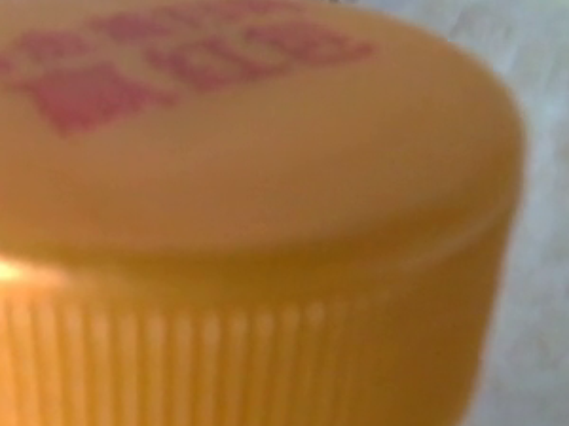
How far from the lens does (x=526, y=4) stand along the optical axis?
614 mm

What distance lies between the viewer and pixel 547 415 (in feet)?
1.467

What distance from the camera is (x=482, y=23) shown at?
2.116 ft

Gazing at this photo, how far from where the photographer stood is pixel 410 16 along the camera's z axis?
28.91 inches

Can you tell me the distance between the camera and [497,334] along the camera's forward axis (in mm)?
498
